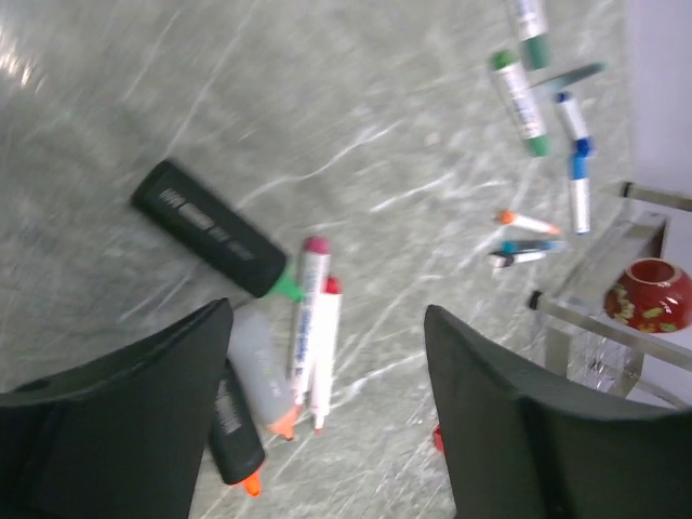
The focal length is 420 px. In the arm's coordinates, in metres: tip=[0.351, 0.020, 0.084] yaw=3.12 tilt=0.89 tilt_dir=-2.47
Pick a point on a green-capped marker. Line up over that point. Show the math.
Green-capped marker: at (505, 64)
Where the gripper would land: (241, 266)
Offset right in the image ≈ 0.215 m
Offset up in the image ≈ 0.095 m
Image right, in the arm's axes = (cos(yaw), sin(yaw)) = (cos(3.12), sin(3.12)) = (-1.000, 0.022)
Image up, in the arm's axes = (-sin(yaw), cos(yaw)) = (-0.022, -1.000)
Move = offset right × image right + offset up × image up = 0.215 × (-1.000, 0.022) + 0.095 × (-0.022, -1.000) = (-0.217, -0.090) m
Target = tip + move = (0.351, 0.020) + (-0.217, -0.090) = (0.134, -0.070) m
Length of the move = √((-0.217)² + (-0.090)²) = 0.235 m
Lined up before moving (within 0.02 m)? 0.235 ≥ 0.02, so no
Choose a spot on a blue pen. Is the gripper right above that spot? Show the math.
Blue pen: at (580, 173)
Where the gripper would land: (241, 266)
Offset right in the image ≈ 0.406 m
Offset up in the image ≈ 0.000 m
Image right, in the arm's axes = (cos(yaw), sin(yaw)) = (cos(3.12), sin(3.12)) = (-1.000, 0.022)
Image up, in the arm's axes = (-sin(yaw), cos(yaw)) = (-0.022, -1.000)
Move = offset right × image right + offset up × image up = 0.406 × (-1.000, 0.022) + 0.000 × (-0.022, -1.000) = (-0.406, 0.009) m
Target = tip + move = (0.351, 0.020) + (-0.406, 0.009) = (-0.055, 0.029) m
Length of the move = √((-0.406)² + 0.009²) = 0.406 m
Lined up (within 0.02 m)? 0.406 ≥ 0.02, so no
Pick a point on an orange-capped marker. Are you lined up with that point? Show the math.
Orange-capped marker: at (505, 216)
Where the gripper would land: (241, 266)
Offset right in the image ≈ 0.261 m
Offset up in the image ≈ -0.023 m (as if seen from straight overhead; perspective puts the point's pixel above the landing spot)
Image right, in the arm's axes = (cos(yaw), sin(yaw)) = (cos(3.12), sin(3.12)) = (-1.000, 0.022)
Image up, in the arm's axes = (-sin(yaw), cos(yaw)) = (-0.022, -1.000)
Move = offset right × image right + offset up × image up = 0.261 × (-1.000, 0.022) + (-0.023) × (-0.022, -1.000) = (-0.260, 0.029) m
Target = tip + move = (0.351, 0.020) + (-0.260, 0.029) = (0.091, 0.049) m
Length of the move = √((-0.260)² + 0.029²) = 0.262 m
Lined up (within 0.02 m)? 0.262 ≥ 0.02, so no
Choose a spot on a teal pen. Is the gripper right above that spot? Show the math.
Teal pen: at (517, 245)
Where the gripper would land: (241, 266)
Offset right in the image ≈ 0.300 m
Offset up in the image ≈ -0.061 m (as if seen from straight overhead; perspective puts the point's pixel above the landing spot)
Image right, in the arm's axes = (cos(yaw), sin(yaw)) = (cos(3.12), sin(3.12)) = (-1.000, 0.022)
Image up, in the arm's axes = (-sin(yaw), cos(yaw)) = (-0.022, -1.000)
Move = offset right × image right + offset up × image up = 0.300 × (-1.000, 0.022) + (-0.061) × (-0.022, -1.000) = (-0.299, 0.068) m
Target = tip + move = (0.351, 0.020) + (-0.299, 0.068) = (0.052, 0.088) m
Length of the move = √((-0.299)² + 0.068²) = 0.307 m
Lined up (within 0.02 m)? 0.307 ≥ 0.02, so no
